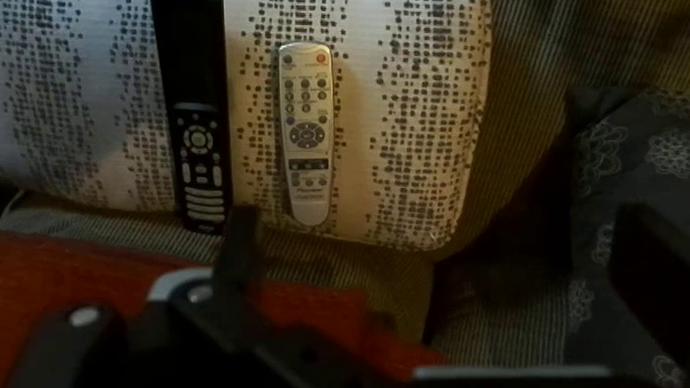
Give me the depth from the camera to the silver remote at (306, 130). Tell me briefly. Maybe 56.0 centimetres.
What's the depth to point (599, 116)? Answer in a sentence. The camera is 68.3 centimetres from point (599, 116).
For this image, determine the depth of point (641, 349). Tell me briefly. 55.2 centimetres or so.
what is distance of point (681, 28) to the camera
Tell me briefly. Approximately 65.4 centimetres.
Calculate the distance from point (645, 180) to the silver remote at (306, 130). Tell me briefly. approx 32.4 centimetres
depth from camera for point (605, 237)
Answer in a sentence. I'd estimate 62.2 centimetres.
